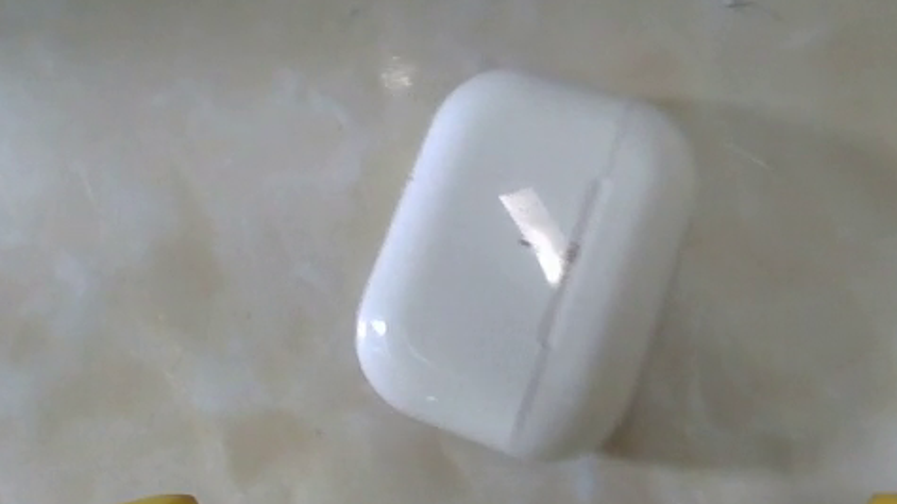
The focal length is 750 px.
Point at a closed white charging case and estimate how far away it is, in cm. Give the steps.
Location: (525, 263)
Opposite edges: (468, 436), (581, 90)
Apparent size = √((581 − 468)² + (436 − 90)²) = 364 px
Actual size ≈ 5.5 cm
Distance = focal length × actual size ÷ apparent size = 750 × 5.5 ÷ 364 = 11.3 cm
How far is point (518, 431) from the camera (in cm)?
10.7
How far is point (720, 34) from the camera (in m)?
0.14
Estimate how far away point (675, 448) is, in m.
0.12
